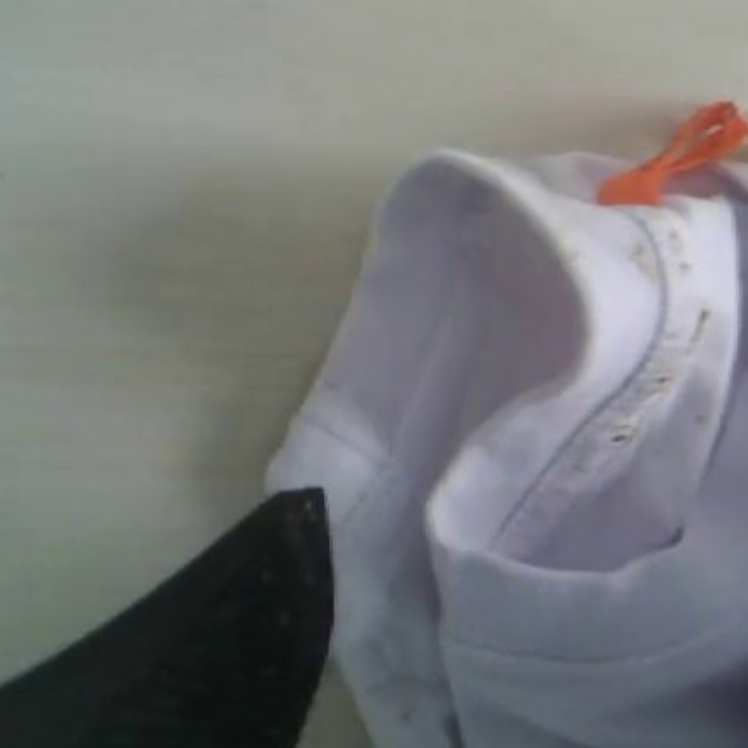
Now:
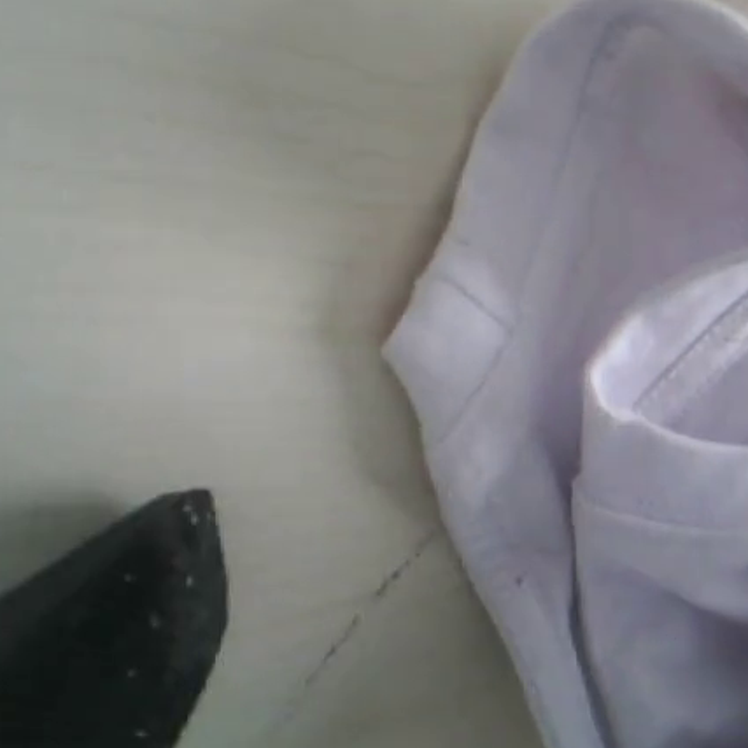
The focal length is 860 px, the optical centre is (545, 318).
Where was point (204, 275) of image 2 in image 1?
[82, 432]
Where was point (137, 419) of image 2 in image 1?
[21, 557]
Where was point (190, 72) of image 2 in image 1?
[75, 268]
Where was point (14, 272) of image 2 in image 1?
out of view
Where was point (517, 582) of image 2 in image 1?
[402, 720]
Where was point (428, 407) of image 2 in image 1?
hidden
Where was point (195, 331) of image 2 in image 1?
[73, 480]
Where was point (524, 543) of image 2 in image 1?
[409, 680]
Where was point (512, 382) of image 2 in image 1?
[391, 516]
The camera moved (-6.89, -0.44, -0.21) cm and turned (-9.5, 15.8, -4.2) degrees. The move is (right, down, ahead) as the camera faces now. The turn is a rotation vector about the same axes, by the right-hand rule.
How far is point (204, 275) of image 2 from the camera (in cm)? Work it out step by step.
Same point in image 1: (82, 432)
Lens distortion: small
With the camera's turn undone = (82, 432) rotated by (9.5, -15.8, 4.2) degrees = (-288, 246)
Shift in x = -288 - 204 = -492 px
Pixels from centre = -288 - 545 = -833 px
Depth = (focal length · move right - pixels from centre · move ahead) / shift = (860 · (-6.89) - (-833) · (-0.21)) / (-492) = (-5925.4 - 174.93) / (-492) = -6100.33 / (-492) = 12.4 cm
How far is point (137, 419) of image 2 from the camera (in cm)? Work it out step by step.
Same point in image 1: (21, 557)
Lens distortion: small
With the camera's turn undone = (21, 557) rotated by (9.5, -15.8, 4.2) degrees = (-371, 392)
Shift in x = -371 - 137 = -508 px
Pixels from centre = -371 - 545 = -916 px
Depth = (focal length · move right - pixels from centre · move ahead) / shift = (860 · (-6.89) - (-916) · (-0.21)) / (-508) = (-5925.4 - 192.36) / (-508) = -6117.76 / (-508) = 12.0 cm
